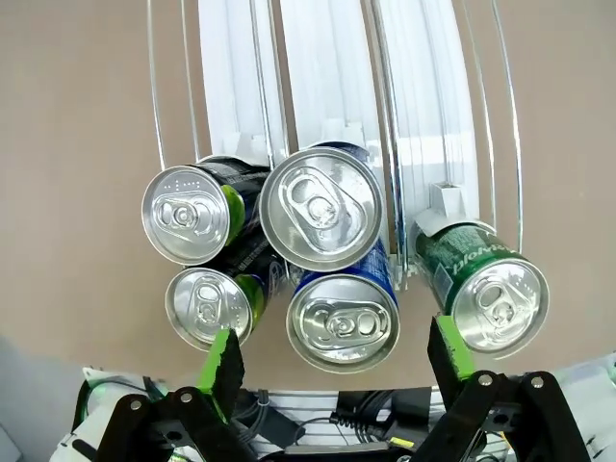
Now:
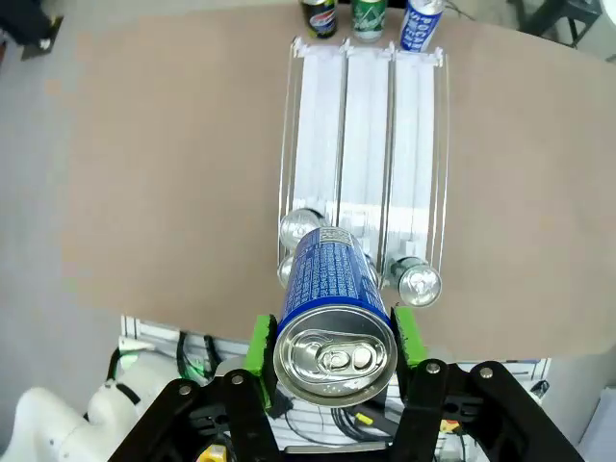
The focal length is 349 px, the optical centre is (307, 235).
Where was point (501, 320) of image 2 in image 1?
[600, 299]
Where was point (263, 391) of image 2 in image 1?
on the gripper
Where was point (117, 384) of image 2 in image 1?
[74, 441]
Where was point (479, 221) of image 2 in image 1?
[559, 136]
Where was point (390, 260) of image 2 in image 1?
[413, 228]
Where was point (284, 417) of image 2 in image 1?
[296, 444]
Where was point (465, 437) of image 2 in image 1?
hidden
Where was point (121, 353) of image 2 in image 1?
[90, 385]
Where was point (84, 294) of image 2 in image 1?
[15, 334]
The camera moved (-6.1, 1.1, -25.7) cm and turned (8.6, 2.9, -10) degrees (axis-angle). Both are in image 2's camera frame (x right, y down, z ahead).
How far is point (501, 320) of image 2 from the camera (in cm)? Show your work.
In image 1: (600, 299)
Lens distortion: too large to triangulate
Estimated depth: about 52.3 cm
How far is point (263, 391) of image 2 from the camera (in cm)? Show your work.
In image 1: it moves with the camera, so can't triangulate
Estimated depth: about 11.0 cm
